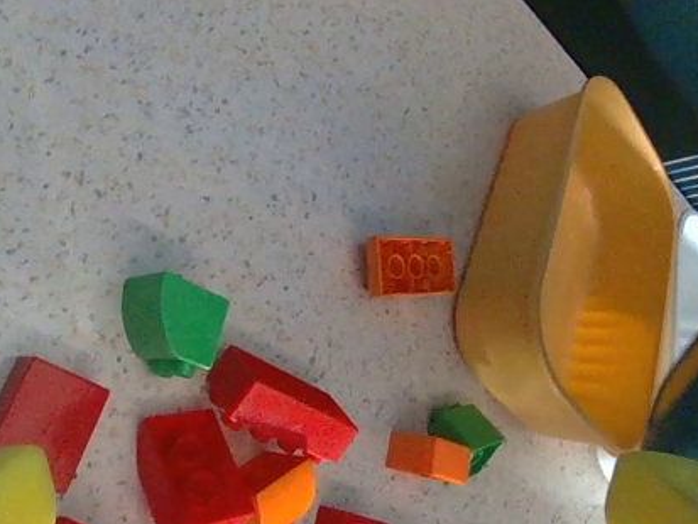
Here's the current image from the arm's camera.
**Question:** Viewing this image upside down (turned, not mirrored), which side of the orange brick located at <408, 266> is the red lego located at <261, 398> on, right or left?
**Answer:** right

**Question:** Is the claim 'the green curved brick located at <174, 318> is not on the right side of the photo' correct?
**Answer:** yes

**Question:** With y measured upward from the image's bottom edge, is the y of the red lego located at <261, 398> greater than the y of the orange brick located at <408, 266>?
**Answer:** no

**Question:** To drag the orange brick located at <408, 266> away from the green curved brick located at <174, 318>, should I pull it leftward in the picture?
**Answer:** no

